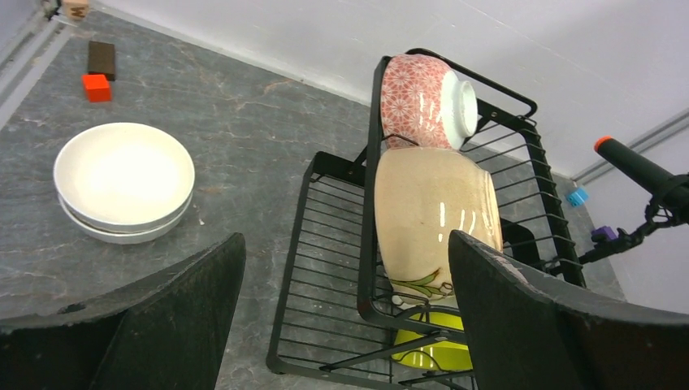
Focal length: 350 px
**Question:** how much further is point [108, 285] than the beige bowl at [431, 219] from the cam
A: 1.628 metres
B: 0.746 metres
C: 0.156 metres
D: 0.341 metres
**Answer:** C: 0.156 metres

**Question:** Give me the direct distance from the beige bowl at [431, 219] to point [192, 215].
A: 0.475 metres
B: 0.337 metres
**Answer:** B: 0.337 metres

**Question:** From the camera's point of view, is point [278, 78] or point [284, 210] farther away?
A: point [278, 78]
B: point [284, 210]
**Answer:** A: point [278, 78]

